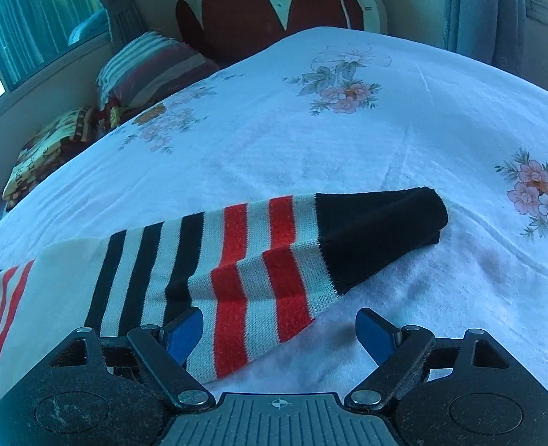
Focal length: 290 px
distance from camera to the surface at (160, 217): 24.5 centimeters
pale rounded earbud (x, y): Not in this picture
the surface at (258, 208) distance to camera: 21.2 centimeters
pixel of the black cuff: (379, 225)
